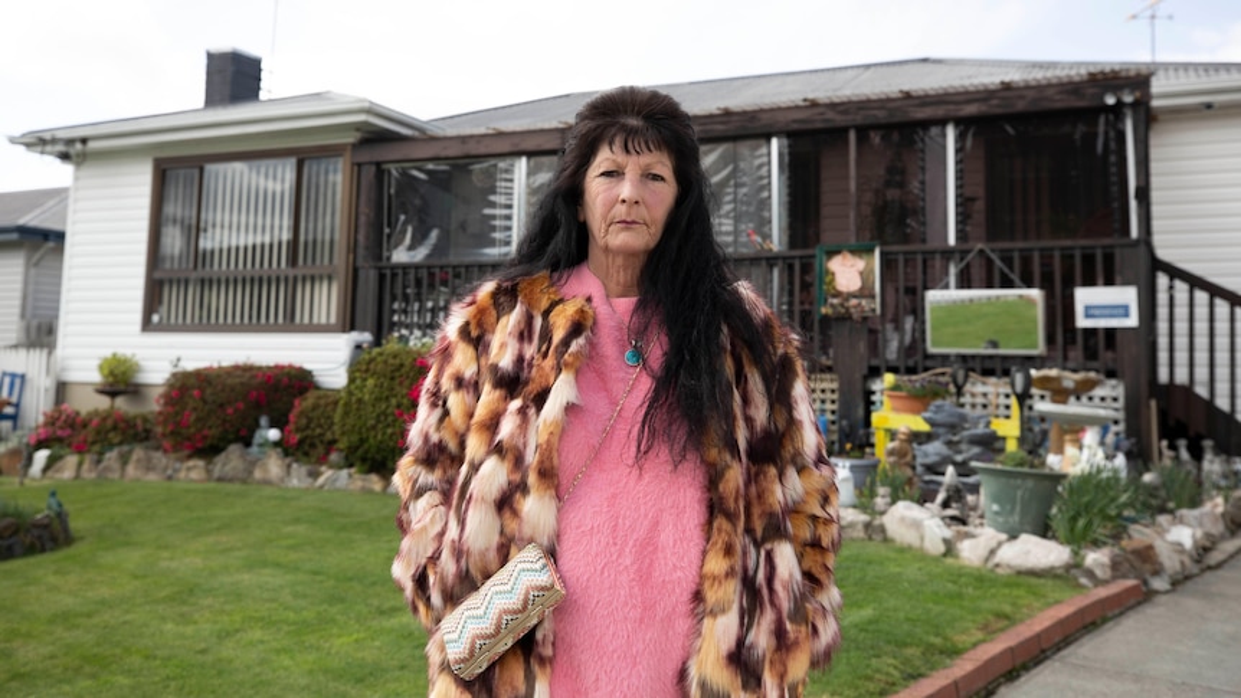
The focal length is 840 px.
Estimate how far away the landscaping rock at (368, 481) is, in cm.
798.8
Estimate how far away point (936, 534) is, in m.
5.301
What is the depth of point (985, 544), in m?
5.082
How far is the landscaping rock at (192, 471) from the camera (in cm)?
876.6
